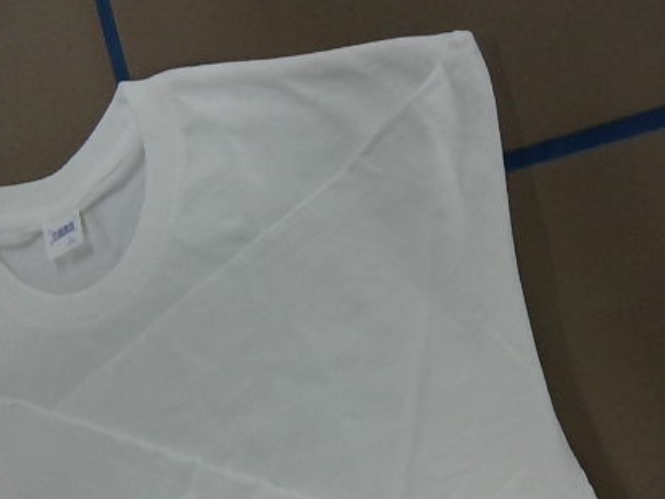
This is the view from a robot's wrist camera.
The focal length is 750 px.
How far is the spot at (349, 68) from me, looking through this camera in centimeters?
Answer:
39.3 cm
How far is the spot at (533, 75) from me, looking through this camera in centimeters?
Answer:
35.8 cm
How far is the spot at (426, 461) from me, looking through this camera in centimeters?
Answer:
39.2 cm
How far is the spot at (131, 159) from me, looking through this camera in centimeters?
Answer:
45.3 cm
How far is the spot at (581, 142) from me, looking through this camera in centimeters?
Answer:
35.2 cm
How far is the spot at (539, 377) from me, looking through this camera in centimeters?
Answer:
36.6 cm
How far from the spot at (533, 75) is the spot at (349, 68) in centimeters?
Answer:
9.8 cm
